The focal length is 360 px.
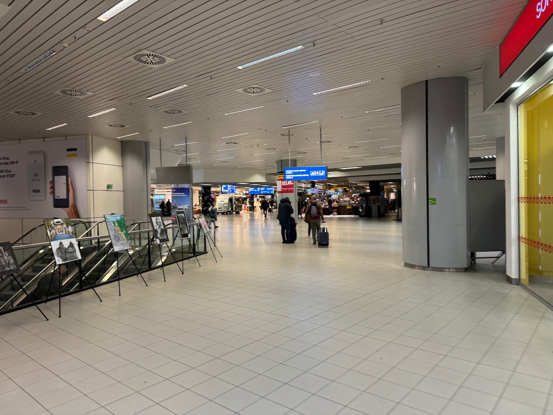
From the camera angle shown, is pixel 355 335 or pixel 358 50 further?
pixel 358 50

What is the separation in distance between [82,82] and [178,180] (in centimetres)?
679

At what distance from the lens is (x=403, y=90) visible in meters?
8.02

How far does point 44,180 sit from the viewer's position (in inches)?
502

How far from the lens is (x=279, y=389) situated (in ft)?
9.46

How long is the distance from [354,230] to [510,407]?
14.8 m

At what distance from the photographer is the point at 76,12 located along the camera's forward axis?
4594mm

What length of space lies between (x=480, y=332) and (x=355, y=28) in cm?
425

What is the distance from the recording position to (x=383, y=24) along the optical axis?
507cm

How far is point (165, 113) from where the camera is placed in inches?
386

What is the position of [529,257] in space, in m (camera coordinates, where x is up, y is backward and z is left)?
(-0.80, -5.84, -4.06)

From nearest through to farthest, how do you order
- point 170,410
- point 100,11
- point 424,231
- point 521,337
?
1. point 170,410
2. point 521,337
3. point 100,11
4. point 424,231

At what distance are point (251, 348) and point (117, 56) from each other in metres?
5.10

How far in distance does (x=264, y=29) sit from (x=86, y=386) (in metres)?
4.73

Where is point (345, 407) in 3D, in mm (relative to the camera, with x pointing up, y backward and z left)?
(-1437, -2619, -497)

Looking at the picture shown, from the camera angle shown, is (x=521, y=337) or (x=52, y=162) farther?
(x=52, y=162)

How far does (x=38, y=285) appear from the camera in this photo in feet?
18.5

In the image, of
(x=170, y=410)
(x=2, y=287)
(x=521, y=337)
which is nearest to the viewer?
(x=170, y=410)

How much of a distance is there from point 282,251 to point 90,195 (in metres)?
6.94

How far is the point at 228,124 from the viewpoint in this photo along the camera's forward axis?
37.8 ft

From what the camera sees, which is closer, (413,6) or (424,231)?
(413,6)

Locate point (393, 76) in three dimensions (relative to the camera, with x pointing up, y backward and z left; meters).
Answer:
(2.63, -7.30, -2.35)

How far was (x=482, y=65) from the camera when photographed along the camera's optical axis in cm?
675
